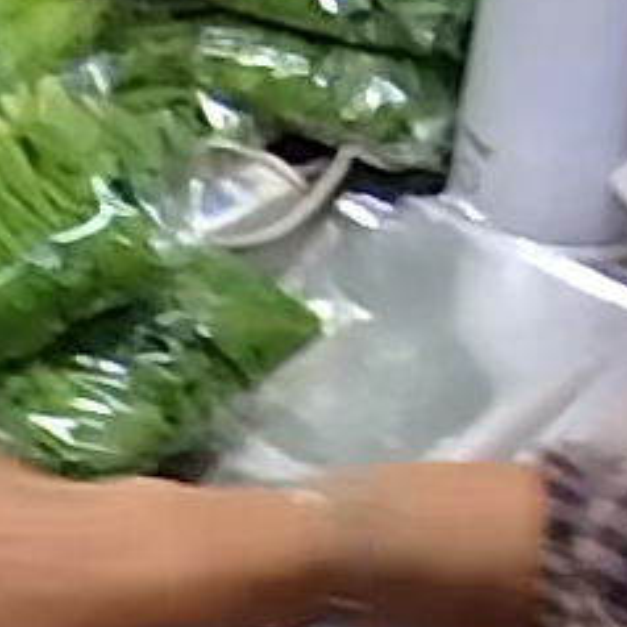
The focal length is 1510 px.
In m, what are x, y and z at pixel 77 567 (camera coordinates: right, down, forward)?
(-0.059, 0.064, 0.380)

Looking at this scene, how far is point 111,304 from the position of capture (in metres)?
0.807

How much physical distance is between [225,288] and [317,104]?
0.660 ft

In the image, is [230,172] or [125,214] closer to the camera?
[125,214]

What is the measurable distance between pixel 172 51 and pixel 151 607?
702mm

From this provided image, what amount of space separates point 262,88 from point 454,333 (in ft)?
0.683

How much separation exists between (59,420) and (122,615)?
1.375ft

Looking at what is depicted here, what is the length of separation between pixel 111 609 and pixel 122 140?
0.483 m

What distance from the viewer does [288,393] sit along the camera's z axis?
2.936ft

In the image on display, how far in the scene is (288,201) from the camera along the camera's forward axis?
3.269 ft

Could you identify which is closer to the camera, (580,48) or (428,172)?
(580,48)

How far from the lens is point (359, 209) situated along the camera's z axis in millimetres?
1022

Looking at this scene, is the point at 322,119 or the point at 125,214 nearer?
the point at 125,214

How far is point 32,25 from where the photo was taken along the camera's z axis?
3.075 feet

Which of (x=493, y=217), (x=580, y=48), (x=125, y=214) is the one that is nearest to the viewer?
(x=125, y=214)

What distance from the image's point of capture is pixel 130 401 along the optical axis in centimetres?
80.6

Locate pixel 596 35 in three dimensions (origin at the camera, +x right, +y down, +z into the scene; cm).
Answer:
(16.6, -16.4, 90.0)

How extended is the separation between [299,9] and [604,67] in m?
0.213

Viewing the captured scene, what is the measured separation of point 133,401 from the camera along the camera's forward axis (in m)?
0.807

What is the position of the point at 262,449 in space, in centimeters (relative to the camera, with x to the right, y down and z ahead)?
(-2.9, 7.7, 86.5)

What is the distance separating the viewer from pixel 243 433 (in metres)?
0.868

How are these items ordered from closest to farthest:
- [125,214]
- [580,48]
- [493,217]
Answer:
[125,214], [580,48], [493,217]

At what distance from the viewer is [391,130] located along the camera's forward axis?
0.998m
